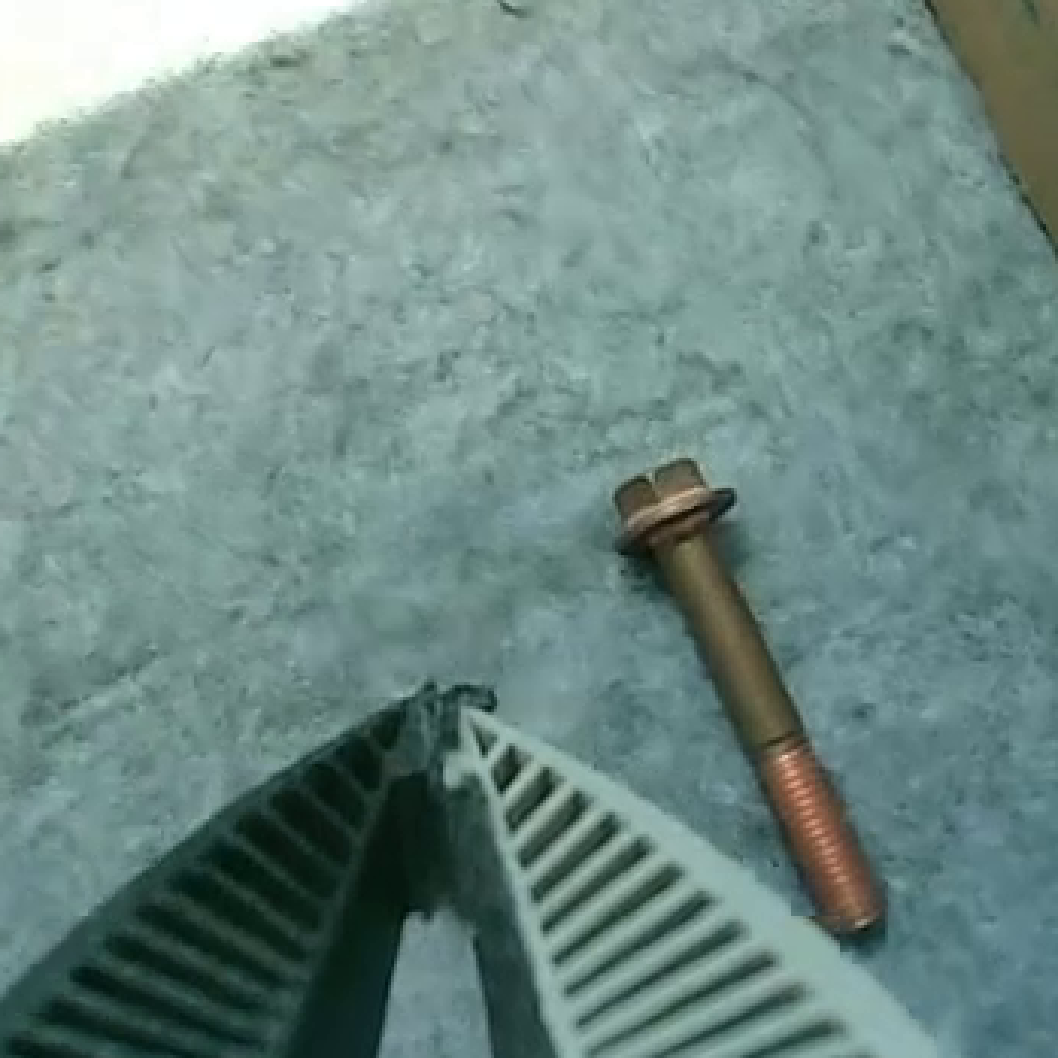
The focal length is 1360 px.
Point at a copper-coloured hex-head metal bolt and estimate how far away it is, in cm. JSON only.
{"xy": [671, 510], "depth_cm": 20.7}
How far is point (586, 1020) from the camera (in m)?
0.090
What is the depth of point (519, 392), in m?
0.231
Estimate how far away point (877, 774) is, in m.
0.209
